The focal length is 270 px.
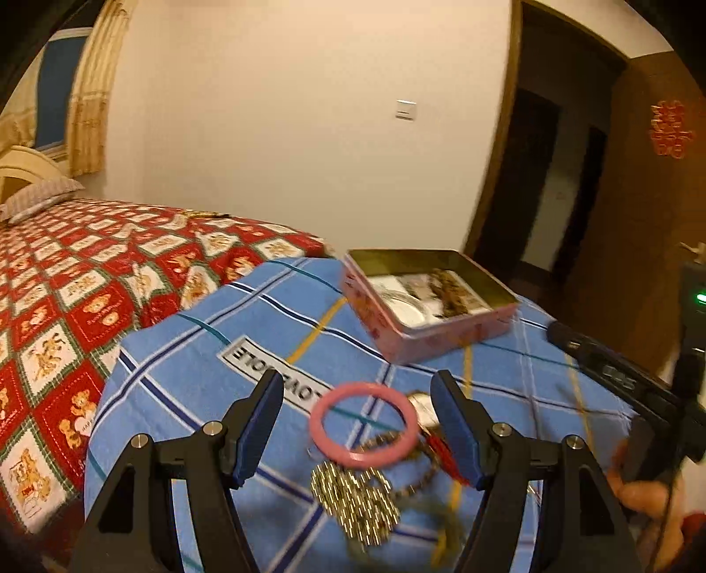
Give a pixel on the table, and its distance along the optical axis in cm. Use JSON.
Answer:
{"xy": [199, 375], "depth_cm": 17.4}

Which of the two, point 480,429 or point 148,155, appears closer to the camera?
point 480,429

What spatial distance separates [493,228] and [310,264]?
282.4 centimetres

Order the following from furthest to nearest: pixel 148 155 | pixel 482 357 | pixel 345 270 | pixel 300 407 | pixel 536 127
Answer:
1. pixel 536 127
2. pixel 148 155
3. pixel 345 270
4. pixel 482 357
5. pixel 300 407

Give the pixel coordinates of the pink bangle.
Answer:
[364,426]

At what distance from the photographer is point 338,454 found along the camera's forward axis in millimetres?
152

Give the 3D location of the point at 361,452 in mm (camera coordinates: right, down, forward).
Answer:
(4, 95, 156)

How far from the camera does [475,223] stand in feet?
4.037

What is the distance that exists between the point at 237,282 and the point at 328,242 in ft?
3.993

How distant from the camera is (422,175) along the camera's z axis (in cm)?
118.3

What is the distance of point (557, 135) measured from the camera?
1898mm

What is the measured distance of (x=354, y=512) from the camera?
0.370 ft

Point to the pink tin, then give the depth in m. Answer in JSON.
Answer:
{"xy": [441, 326], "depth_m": 0.242}

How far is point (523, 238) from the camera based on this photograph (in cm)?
257.8

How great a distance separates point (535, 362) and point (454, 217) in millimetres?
1126

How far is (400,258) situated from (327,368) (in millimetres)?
209

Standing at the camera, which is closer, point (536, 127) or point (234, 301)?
point (234, 301)

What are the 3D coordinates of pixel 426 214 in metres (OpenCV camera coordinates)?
(0.351, -0.448, 1.275)

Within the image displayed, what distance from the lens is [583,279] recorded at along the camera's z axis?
119.4 centimetres

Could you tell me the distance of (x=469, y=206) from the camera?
3.932 feet
